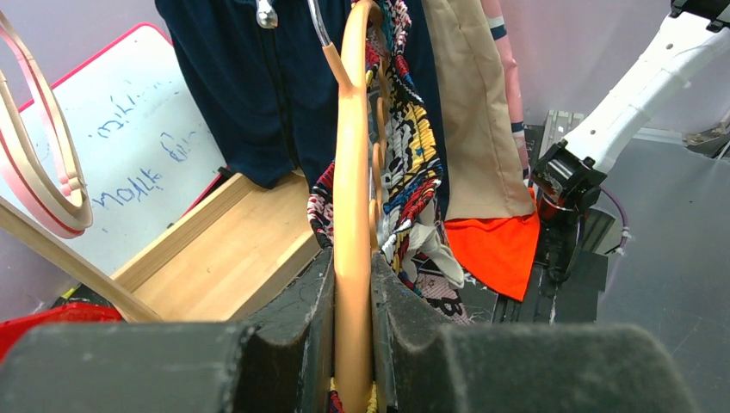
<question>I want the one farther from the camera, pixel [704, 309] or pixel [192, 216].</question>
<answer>Pixel [192, 216].</answer>
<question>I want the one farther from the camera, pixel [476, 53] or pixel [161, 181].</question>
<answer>Pixel [161, 181].</answer>
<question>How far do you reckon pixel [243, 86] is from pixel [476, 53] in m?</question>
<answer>Around 0.368m.</answer>
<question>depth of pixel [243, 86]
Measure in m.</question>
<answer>Around 0.613m.</answer>
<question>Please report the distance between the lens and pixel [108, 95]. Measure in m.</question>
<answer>Around 0.659m.</answer>
